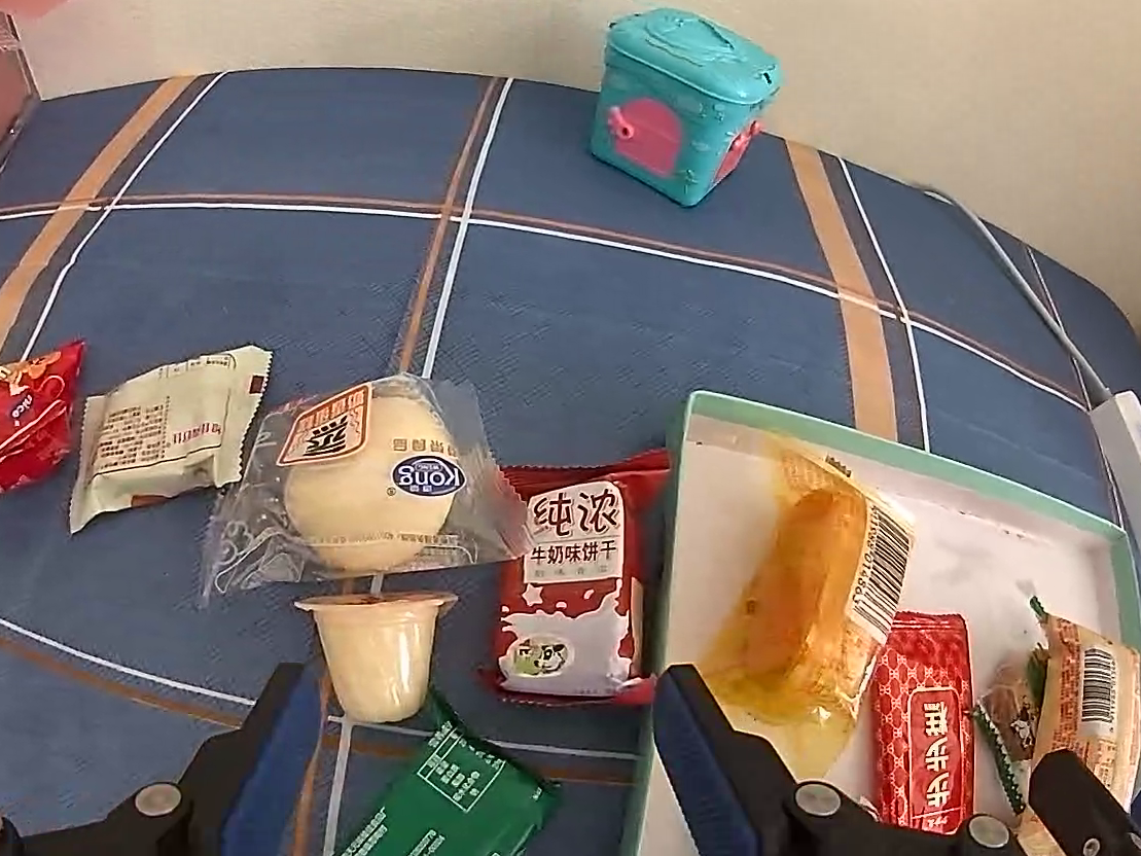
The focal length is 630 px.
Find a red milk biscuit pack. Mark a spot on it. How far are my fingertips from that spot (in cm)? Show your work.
Where the fingertips would meet: pixel (481, 679), depth ≈ 13.1 cm
Red milk biscuit pack: pixel (573, 590), depth ≈ 19.8 cm
Forward = object depth - fingertip depth = 19.8 - 13.1 = 6.7 cm
Right of the fingertips ≈ 2.9 cm
Down from the fingertips ≈ -1.1 cm
Distance = √(forward² + right² + down²) = √(6.7² + 2.9² + (-1.1)²) = 7.4 cm
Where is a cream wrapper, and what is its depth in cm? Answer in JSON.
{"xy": [167, 446], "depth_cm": 22.0}
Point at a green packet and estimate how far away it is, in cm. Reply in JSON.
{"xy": [429, 847], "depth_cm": 17.4}
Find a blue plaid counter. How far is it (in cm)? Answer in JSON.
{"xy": [177, 281], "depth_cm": 26.5}
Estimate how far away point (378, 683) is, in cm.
19.2
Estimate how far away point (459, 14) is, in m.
0.306
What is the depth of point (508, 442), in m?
0.245
